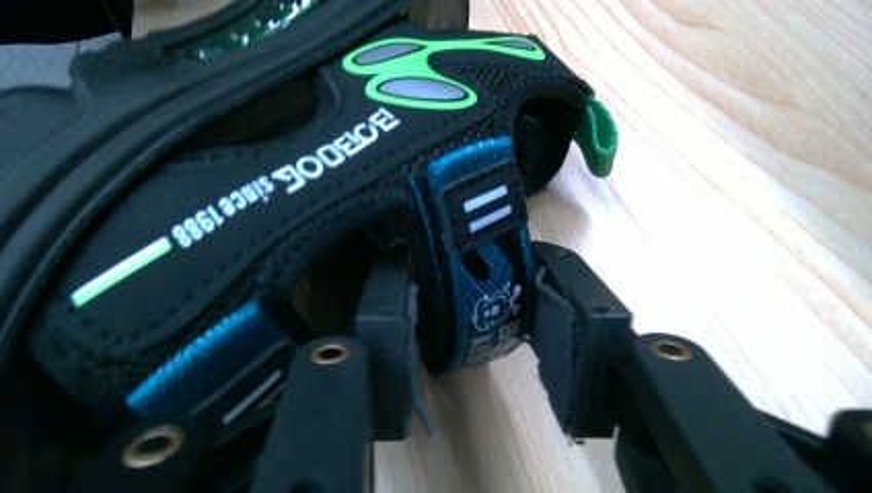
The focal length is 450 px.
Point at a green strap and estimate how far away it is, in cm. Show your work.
Location: (595, 136)
Edges: (584, 109), (612, 169)
Size in pixels = √((612 − 584)² + (169 − 109)²) = 66 px
Physical size ≈ 2.1 cm
Depth = focal length × physical size ÷ size in pixels = 450 × 2.1 ÷ 66 = 14.3 cm
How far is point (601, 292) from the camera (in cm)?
7.6
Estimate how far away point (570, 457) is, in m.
0.12
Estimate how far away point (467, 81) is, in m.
0.10
